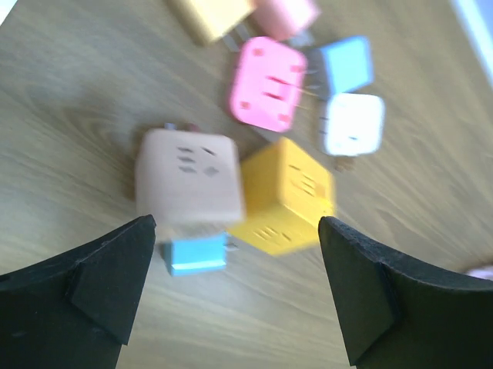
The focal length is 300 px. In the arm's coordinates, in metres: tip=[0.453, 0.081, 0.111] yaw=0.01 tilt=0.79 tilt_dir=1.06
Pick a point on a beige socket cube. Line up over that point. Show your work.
Beige socket cube: at (187, 171)
Where the gripper would land: (218, 208)
Error right in the picture ≈ -0.014 m
Error up in the picture ≈ 0.021 m
Picture right, in the arm's axes = (cos(yaw), sin(yaw)) = (cos(0.01), sin(0.01)) = (1.000, 0.010)
Picture up, in the arm's axes = (-sin(yaw), cos(yaw)) = (-0.010, 1.000)
Move = error right · picture right + error up · picture up = -0.014 · (1.000, 0.010) + 0.021 · (-0.010, 1.000) = (-0.014, 0.021) m
Goal = tip + move = (0.453, 0.081) + (-0.014, 0.021) = (0.439, 0.102) m
Distance to move = √((-0.014)² + 0.021²) = 0.025 m
Already lined up (within 0.02 m)? 0.025 ≥ 0.02, so no
